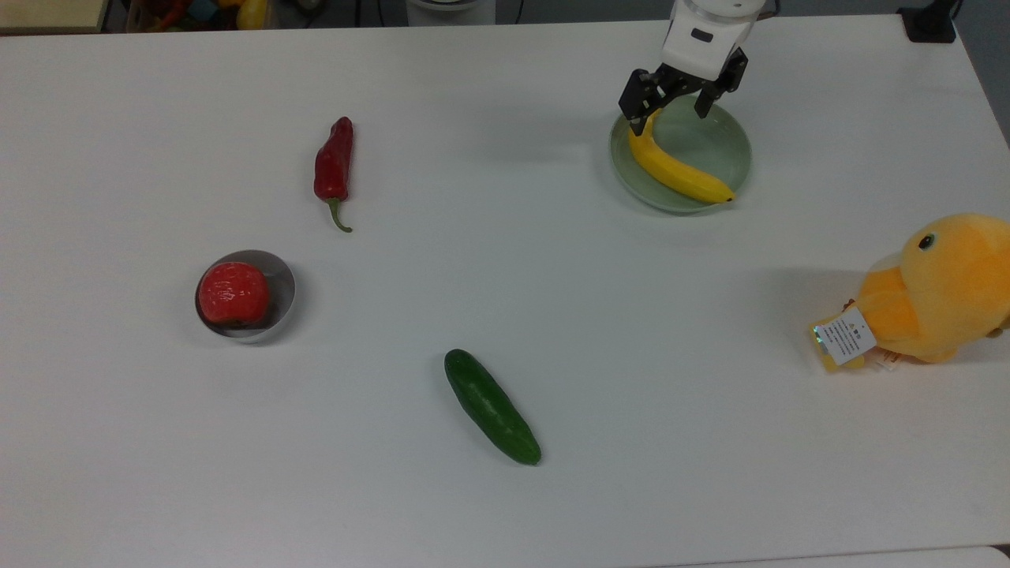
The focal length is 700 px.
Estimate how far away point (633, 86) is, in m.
0.832
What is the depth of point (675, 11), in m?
0.725
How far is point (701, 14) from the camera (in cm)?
71.2
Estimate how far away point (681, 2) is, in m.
0.719
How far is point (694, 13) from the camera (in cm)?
71.4
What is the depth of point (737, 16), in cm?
70.4
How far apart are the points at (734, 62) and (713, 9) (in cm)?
14.9
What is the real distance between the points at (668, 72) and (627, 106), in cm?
6.6
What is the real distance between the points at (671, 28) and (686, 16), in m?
0.019
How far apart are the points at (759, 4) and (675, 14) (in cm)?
8.2
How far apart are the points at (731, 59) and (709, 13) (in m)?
0.145
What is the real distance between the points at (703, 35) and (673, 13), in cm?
4.5
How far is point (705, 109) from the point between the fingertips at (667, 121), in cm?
4.9
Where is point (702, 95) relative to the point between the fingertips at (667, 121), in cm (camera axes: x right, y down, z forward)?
4.1, -3.0, -1.5
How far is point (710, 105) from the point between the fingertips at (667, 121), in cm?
5.6
